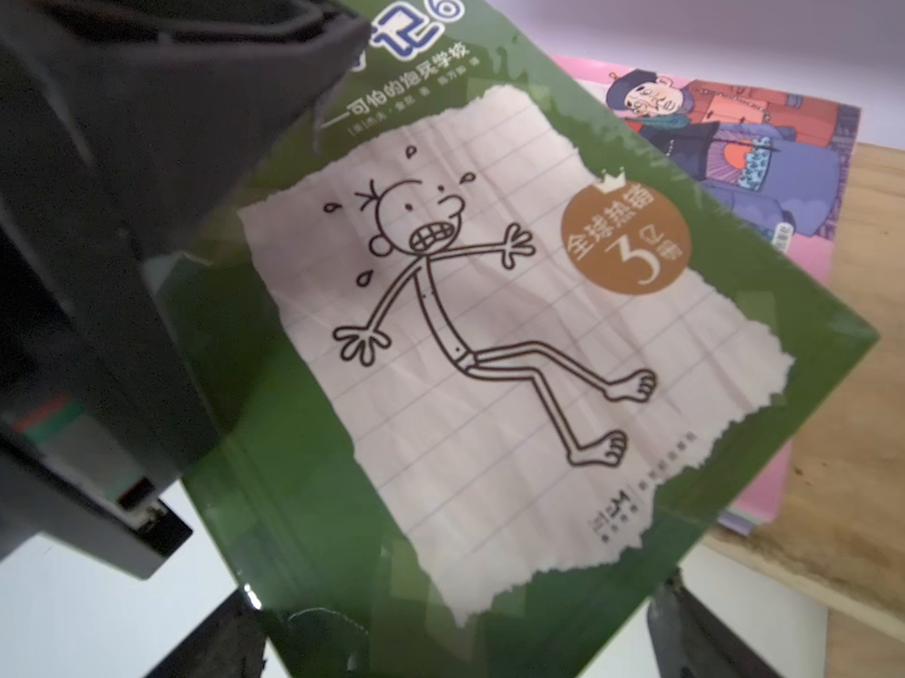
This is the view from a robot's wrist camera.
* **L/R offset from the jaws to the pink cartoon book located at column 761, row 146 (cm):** right: 11
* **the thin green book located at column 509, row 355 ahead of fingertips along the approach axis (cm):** 3
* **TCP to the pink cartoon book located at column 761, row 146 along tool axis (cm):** 12
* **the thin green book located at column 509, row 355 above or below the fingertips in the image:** above
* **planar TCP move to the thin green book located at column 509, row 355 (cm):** right: 1 and up: 4
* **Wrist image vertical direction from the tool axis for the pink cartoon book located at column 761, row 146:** up
